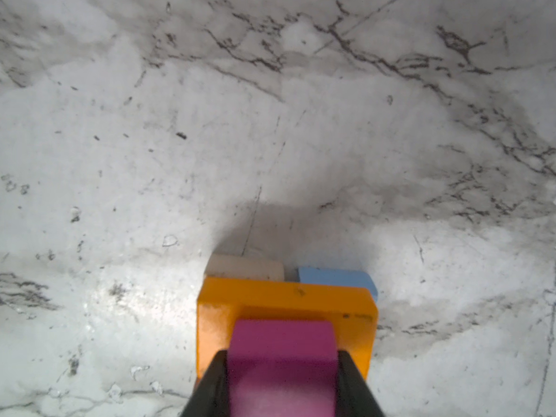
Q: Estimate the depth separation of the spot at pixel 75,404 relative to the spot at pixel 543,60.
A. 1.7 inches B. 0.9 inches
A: A. 1.7 inches
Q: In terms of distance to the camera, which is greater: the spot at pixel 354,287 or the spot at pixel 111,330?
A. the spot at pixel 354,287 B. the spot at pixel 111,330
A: B. the spot at pixel 111,330
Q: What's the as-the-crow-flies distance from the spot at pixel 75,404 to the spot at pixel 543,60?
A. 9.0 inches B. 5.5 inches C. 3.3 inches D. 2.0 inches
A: A. 9.0 inches
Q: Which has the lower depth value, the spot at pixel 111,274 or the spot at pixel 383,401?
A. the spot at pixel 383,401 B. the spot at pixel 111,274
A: B. the spot at pixel 111,274
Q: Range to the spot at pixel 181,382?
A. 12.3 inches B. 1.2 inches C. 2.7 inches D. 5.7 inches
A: D. 5.7 inches
